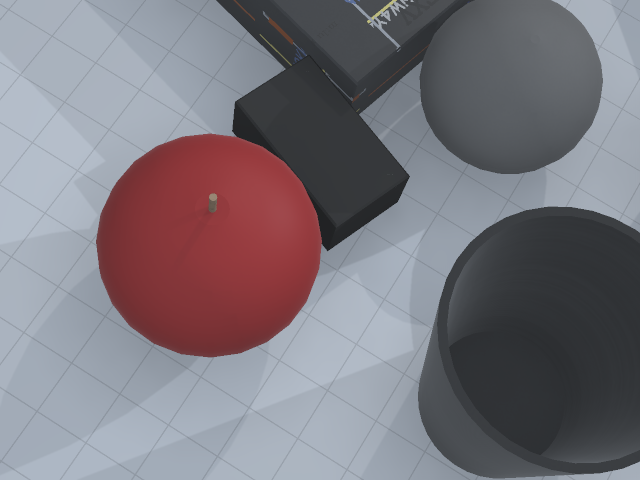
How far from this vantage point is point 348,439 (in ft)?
1.40

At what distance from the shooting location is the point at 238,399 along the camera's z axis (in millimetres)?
427

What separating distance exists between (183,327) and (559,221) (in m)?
0.12

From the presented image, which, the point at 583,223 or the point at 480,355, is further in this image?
the point at 480,355

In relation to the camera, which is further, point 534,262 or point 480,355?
point 480,355

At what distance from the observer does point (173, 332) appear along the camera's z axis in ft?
1.26

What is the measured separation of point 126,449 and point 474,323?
0.13m

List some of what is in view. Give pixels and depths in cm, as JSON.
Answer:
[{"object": "cup", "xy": [538, 349], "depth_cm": 44.2}, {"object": "box", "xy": [322, 147], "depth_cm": 43.4}]

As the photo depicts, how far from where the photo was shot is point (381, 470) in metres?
0.42

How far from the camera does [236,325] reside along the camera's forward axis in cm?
38.2

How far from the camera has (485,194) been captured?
0.47 metres

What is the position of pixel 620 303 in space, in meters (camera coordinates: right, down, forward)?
(0.099, 0.021, 0.387)

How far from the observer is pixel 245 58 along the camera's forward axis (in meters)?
0.47

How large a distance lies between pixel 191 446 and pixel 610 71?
23.1 centimetres

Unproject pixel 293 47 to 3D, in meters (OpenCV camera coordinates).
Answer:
(-0.010, -0.074, 0.454)

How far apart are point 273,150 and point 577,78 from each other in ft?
0.37

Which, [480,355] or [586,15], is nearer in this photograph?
[480,355]

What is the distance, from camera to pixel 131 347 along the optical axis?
42.9cm
